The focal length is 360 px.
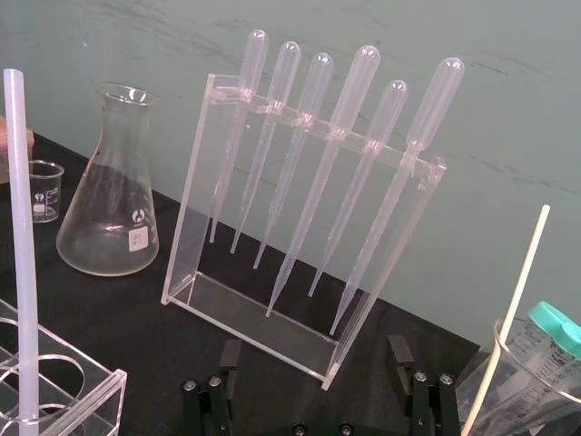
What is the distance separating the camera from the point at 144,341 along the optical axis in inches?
10.42

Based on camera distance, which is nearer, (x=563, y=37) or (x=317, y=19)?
(x=563, y=37)

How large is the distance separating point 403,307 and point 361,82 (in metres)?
0.57

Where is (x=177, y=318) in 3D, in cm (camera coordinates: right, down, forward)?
(-9.6, 7.8, 29.4)

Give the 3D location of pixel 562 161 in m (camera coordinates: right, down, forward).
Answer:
(0.397, -0.093, 0.524)

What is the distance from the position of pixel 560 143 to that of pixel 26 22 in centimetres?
105.7

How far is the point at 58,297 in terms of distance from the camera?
0.28 metres

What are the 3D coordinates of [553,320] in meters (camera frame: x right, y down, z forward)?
(0.177, 0.066, 0.242)

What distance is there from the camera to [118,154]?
0.28 meters

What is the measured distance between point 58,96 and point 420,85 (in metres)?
0.79

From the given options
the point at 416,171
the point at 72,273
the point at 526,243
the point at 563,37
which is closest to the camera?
the point at 416,171

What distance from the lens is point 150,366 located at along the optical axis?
249 millimetres

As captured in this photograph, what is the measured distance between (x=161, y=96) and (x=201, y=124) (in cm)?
56.2

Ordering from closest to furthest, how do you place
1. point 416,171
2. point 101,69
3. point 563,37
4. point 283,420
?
point 416,171, point 283,420, point 563,37, point 101,69

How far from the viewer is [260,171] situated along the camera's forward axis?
255 mm

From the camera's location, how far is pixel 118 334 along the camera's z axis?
0.26 meters

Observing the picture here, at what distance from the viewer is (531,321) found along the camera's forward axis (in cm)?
26.6

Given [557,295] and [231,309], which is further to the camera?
[557,295]

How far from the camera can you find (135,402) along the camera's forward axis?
0.22m

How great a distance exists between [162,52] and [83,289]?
56.3cm

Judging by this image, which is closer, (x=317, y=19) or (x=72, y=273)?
(x=72, y=273)

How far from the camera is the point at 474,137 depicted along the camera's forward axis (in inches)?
21.81

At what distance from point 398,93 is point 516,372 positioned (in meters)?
0.19
